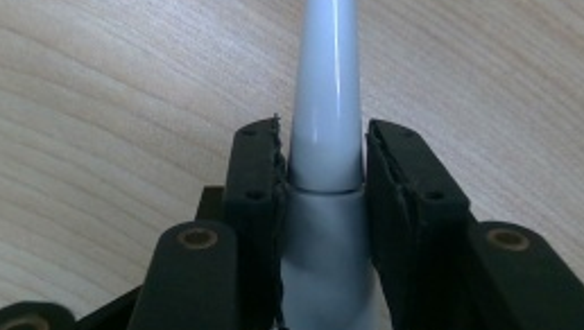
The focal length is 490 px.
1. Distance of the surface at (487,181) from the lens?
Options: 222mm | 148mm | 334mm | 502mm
148mm
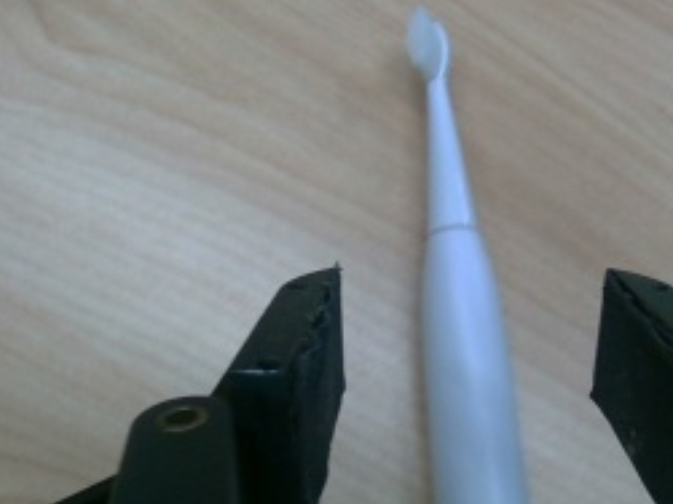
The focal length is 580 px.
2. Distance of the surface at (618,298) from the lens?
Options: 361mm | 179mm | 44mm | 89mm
89mm
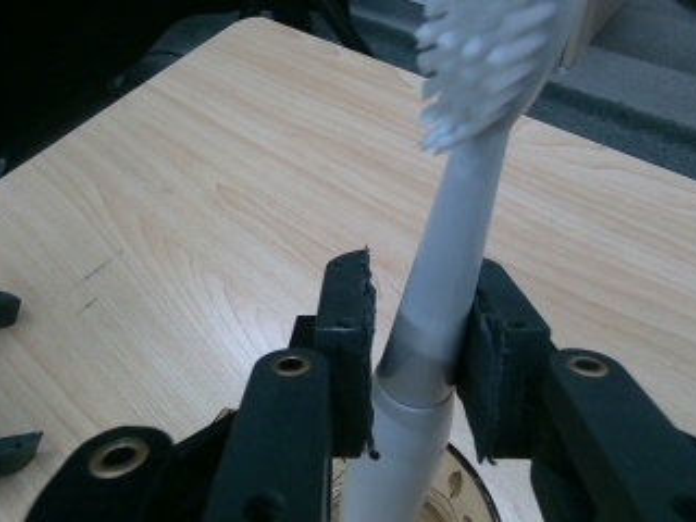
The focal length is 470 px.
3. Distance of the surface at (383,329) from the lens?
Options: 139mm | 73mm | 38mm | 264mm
264mm
